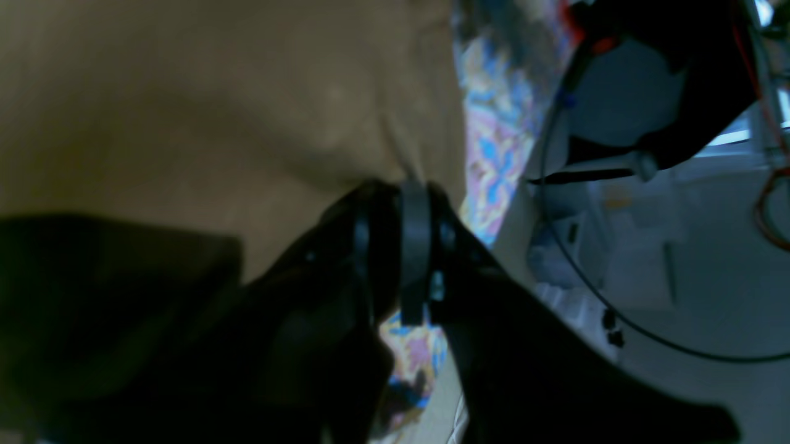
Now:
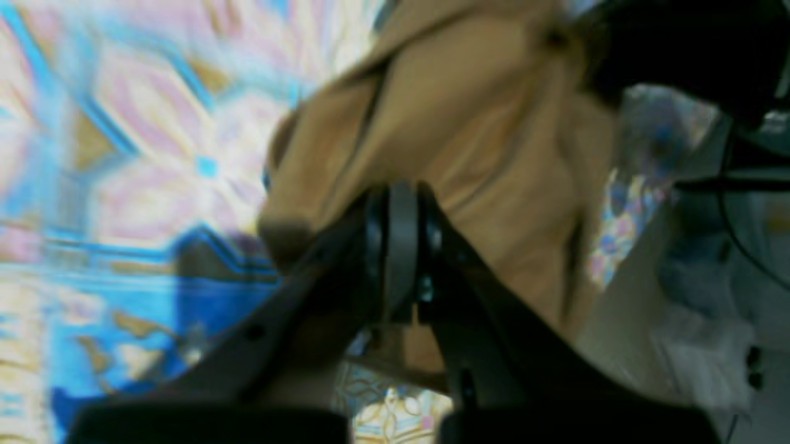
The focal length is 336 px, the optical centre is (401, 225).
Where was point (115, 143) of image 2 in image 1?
out of view
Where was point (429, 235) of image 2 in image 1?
moved
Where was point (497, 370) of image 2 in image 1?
on the gripper
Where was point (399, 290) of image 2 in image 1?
moved
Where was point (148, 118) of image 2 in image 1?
out of view
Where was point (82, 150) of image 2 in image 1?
out of view
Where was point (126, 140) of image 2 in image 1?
out of view
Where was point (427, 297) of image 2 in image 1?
on the gripper
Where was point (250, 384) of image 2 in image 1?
on the gripper
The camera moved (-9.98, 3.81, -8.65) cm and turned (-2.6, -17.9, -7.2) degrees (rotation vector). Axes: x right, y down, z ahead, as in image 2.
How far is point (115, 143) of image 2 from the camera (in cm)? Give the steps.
Match in image 1: out of view, so can't triangulate
Depth by eye ≈ 11.7 cm
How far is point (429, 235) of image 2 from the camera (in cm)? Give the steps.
Match in image 1: it moved, so can't triangulate
Depth by eye ≈ 8.9 cm
